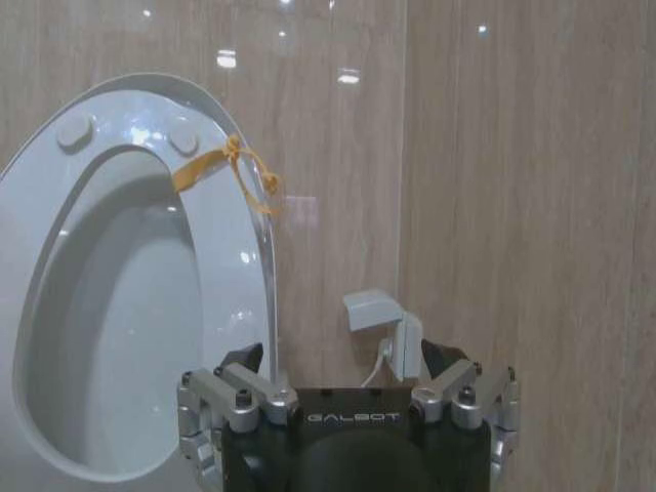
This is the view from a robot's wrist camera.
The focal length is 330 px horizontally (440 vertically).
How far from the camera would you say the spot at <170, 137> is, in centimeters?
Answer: 42.5 cm
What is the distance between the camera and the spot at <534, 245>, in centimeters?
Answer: 37.7 cm
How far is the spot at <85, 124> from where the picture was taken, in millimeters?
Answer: 410 mm
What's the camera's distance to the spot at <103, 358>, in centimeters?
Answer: 46.2 cm
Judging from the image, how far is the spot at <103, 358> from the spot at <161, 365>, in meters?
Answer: 0.080 m
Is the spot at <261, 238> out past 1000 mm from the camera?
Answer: no
